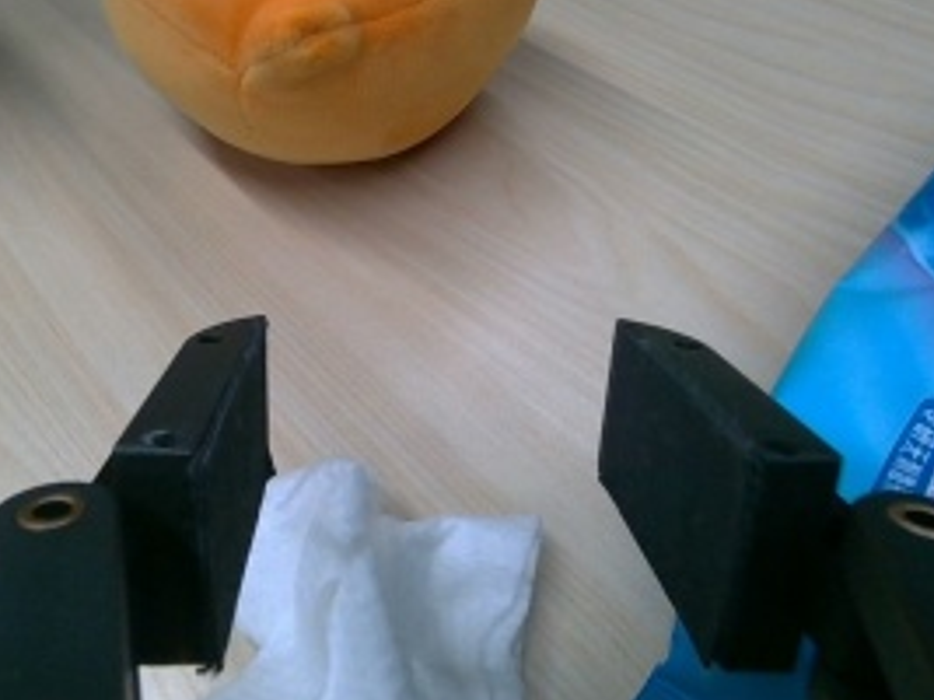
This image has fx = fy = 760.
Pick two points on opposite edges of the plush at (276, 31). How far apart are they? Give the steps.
True span ≈ 12.0 cm
Endpoints: (117, 31), (519, 31)
Span in the image = 519 − 117 = 402 px
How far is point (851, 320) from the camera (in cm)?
13.8
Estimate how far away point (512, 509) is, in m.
0.18
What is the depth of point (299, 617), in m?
0.14
